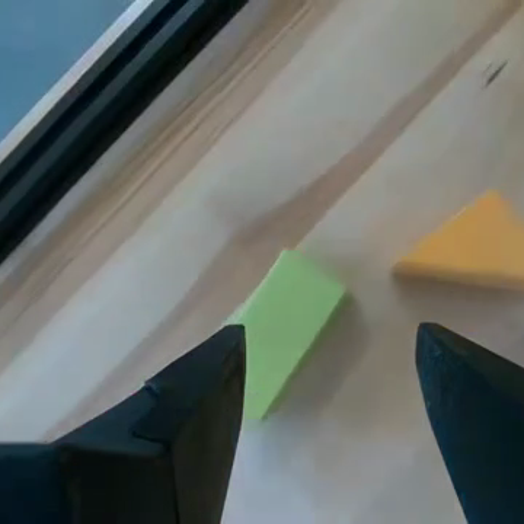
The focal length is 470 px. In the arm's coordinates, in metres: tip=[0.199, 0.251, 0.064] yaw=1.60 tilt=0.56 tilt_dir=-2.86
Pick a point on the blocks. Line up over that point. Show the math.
Blocks: pixel (290, 323)
Spot straight below the gripper: (353, 352)
Error right in the picture ≈ -0.023 m
Error up in the picture ≈ 0.011 m
Picture right, in the arm's axes = (cos(yaw), sin(yaw)) = (cos(1.60), sin(1.60)) = (-0.029, 1.000)
Picture up, in the arm's axes = (-sin(yaw), cos(yaw)) = (-1.000, -0.029)
Move = error right * picture right + error up * picture up = -0.023 * (-0.029, 1.000) + 0.011 * (-1.000, -0.029) = (-0.010, -0.023) m
Goal = tip + move = (0.199, 0.251) + (-0.010, -0.023) = (0.189, 0.228) m
Length of the move = sqrt((-0.010)^2 + (-0.023)^2) = 0.025 m
Already lined up (within 0.02 m)? 0.025 >= 0.02, so no
